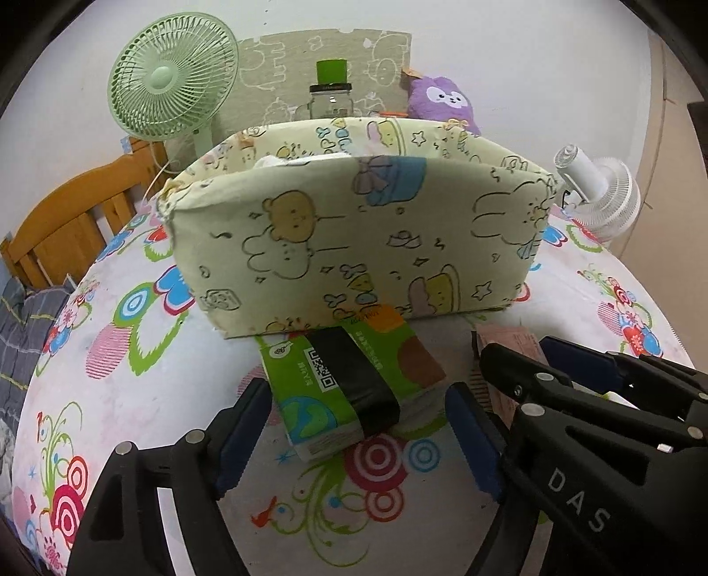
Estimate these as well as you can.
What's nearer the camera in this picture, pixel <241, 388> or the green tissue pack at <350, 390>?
green tissue pack at <350, 390>
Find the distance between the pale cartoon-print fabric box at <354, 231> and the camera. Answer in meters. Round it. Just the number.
0.11
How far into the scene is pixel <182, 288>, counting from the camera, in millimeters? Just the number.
193
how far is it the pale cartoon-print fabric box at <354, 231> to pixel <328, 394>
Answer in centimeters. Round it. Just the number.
7
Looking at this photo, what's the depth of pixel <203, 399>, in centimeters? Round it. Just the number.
13
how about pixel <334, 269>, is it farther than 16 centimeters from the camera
No
